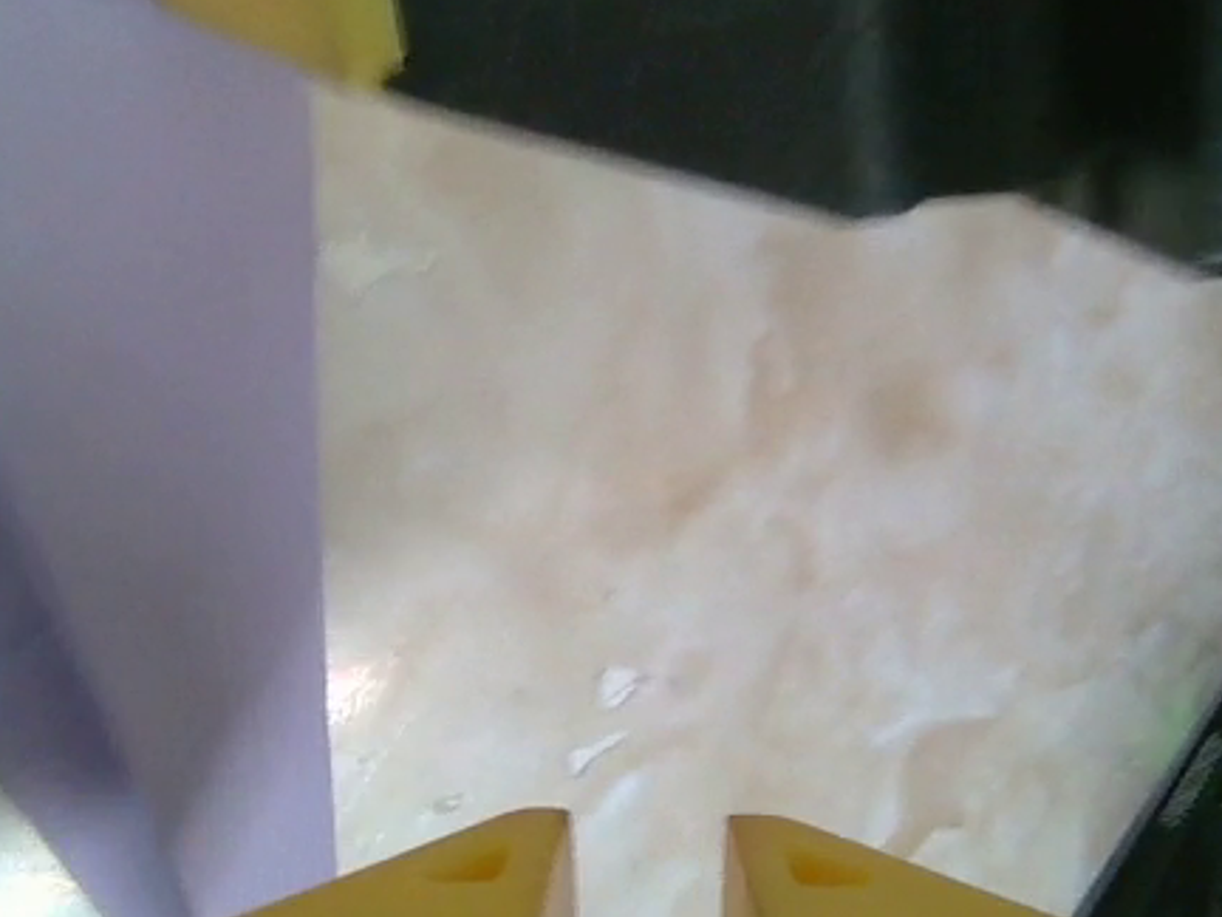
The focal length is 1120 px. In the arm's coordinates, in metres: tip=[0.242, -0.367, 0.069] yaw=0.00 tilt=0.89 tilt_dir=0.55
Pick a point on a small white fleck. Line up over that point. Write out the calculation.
Small white fleck: pixel (581, 757)
Going straight down, the gripper lands at: (310, 736)
Error right in the picture ≈ 0.043 m
Error up in the picture ≈ -0.012 m
Picture right, in the arm's axes = (cos(yaw), sin(yaw)) = (cos(0.00), sin(0.00)) = (1.000, 0.000)
Picture up, in the arm's axes = (-sin(yaw), cos(yaw)) = (0.000, 1.000)
Move = error right × picture right + error up × picture up = 0.043 × (1.000, 0.000) + (-0.012) × (0.000, 1.000) = (0.043, -0.012) m
New position = tip + move = (0.242, -0.367) + (0.043, -0.012) = (0.285, -0.379) m
Length of the move = √(0.043² + (-0.012)²) = 0.045 m
Already lined up (within 0.02 m)? 0.045 ≥ 0.02, so no
